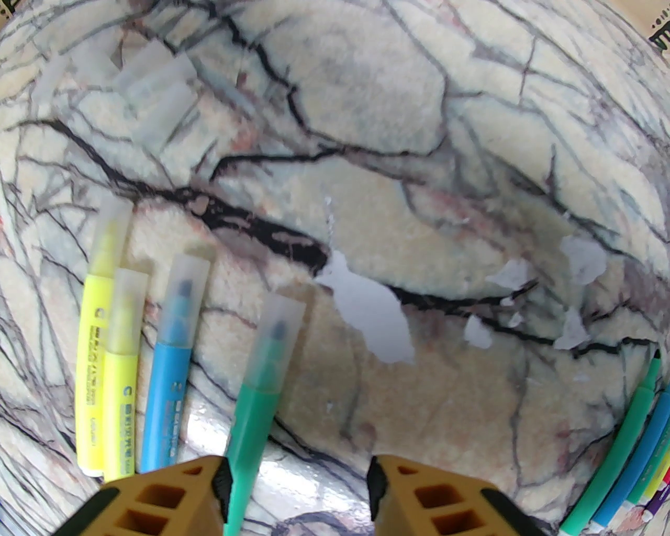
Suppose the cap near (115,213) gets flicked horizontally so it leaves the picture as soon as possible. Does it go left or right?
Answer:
Left.
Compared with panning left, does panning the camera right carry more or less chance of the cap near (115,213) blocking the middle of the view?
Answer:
Less.
